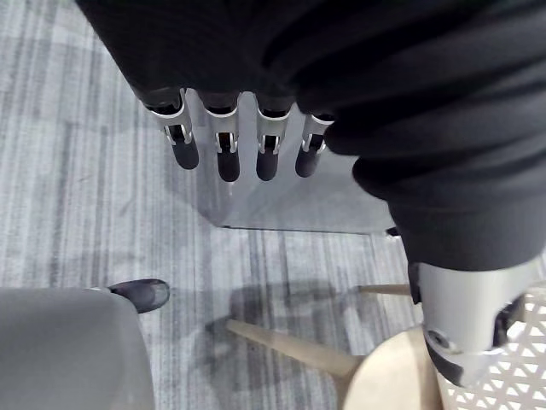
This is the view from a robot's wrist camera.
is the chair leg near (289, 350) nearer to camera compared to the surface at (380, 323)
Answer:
Yes
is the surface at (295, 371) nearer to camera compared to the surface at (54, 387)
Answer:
No
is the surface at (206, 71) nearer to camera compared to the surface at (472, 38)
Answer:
No
